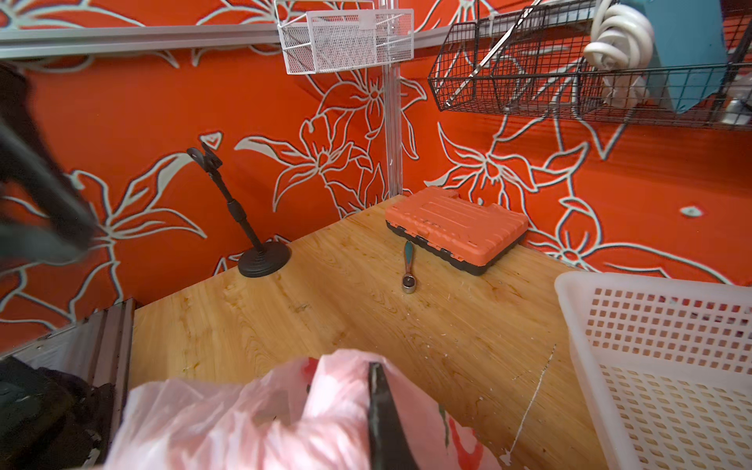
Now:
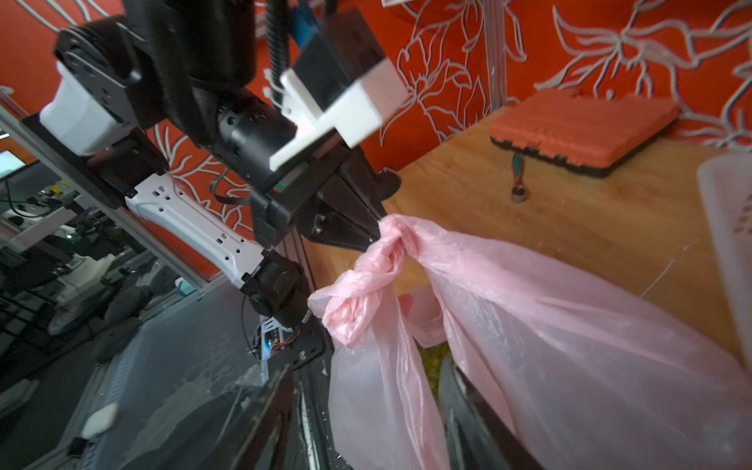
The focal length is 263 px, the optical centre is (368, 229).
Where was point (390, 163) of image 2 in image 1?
[282, 231]
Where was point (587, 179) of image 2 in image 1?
[467, 275]
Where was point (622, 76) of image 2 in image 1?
[488, 189]
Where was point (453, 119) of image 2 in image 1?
[354, 197]
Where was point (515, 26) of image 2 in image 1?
[409, 129]
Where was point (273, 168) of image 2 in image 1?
moved
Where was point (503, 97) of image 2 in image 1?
[399, 187]
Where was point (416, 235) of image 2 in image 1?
moved
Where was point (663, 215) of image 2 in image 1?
[529, 319]
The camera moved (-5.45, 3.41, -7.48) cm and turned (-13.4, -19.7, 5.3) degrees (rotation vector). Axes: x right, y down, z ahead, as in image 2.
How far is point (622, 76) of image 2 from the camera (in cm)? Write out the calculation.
Match in image 1: (488, 189)
Lens distortion: small, but non-square pixels can throw off triangulation
Depth by eye ≈ 53.0 cm
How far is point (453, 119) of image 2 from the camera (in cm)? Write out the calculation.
Match in image 1: (354, 197)
Lens distortion: small, but non-square pixels can throw off triangulation
Depth by eye ≈ 83.1 cm
